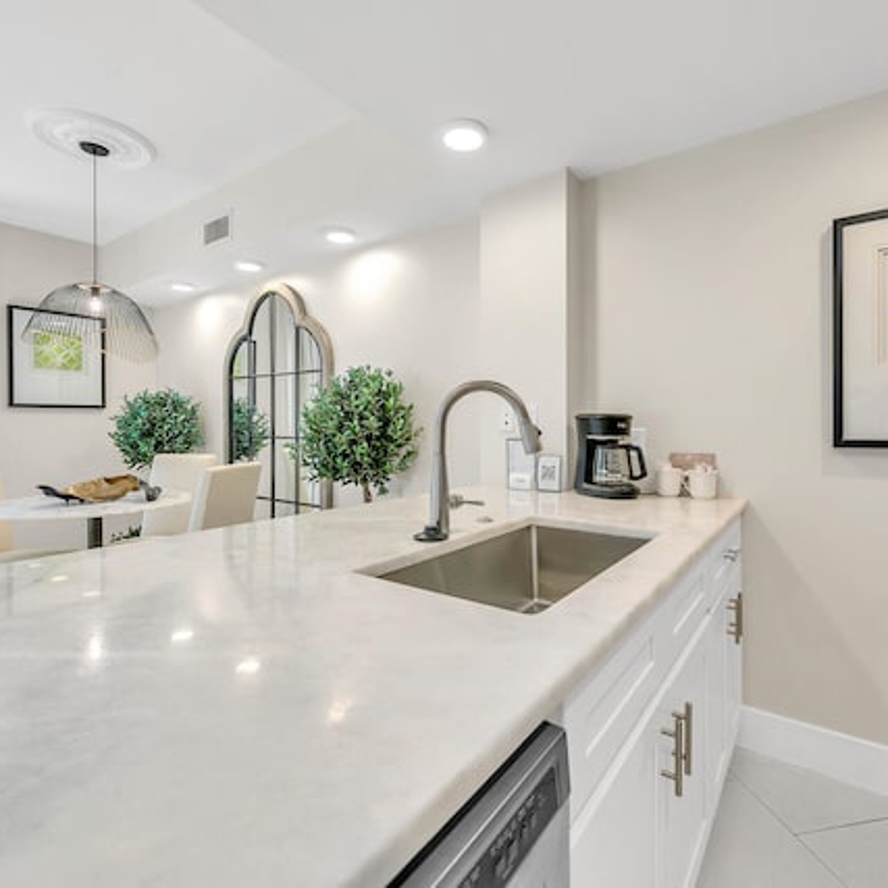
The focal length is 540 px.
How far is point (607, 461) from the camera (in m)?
2.062
